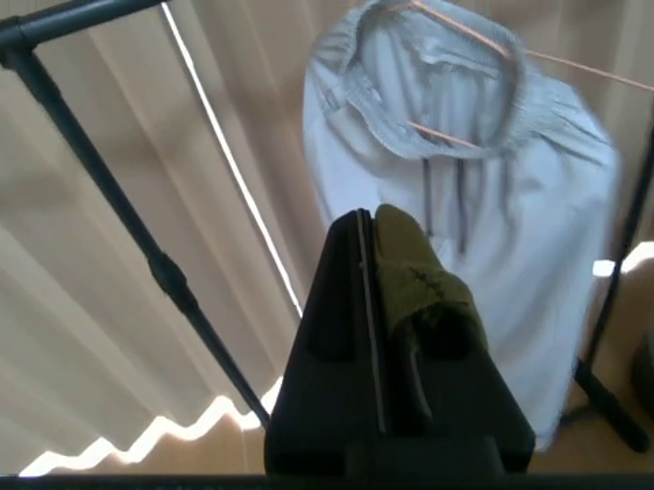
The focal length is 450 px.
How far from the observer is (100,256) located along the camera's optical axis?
792 millimetres

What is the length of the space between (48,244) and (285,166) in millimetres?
414

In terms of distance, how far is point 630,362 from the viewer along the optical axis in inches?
42.45

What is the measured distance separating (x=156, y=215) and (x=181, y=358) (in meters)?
0.470

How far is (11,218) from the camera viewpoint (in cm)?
67.7

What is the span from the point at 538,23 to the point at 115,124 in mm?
650

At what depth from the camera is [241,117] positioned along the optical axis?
0.683 meters

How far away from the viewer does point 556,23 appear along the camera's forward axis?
26.77 inches

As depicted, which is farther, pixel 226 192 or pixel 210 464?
pixel 210 464

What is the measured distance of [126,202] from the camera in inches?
18.42

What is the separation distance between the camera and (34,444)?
43.65 inches

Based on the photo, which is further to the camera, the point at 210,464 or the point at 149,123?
the point at 210,464

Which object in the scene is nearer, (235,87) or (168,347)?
(235,87)

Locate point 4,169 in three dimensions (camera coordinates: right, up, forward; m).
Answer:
(-0.452, 0.106, 0.623)

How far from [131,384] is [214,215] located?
0.564m

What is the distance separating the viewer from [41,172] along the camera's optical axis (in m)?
0.649

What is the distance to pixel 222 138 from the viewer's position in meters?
0.697

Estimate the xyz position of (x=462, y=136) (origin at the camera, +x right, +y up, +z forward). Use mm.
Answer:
(145, 117, 470)

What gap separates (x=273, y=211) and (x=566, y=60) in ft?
1.859

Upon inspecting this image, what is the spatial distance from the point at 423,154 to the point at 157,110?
0.395 m

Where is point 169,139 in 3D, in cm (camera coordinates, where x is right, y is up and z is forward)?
(-23.2, 15.6, 65.6)
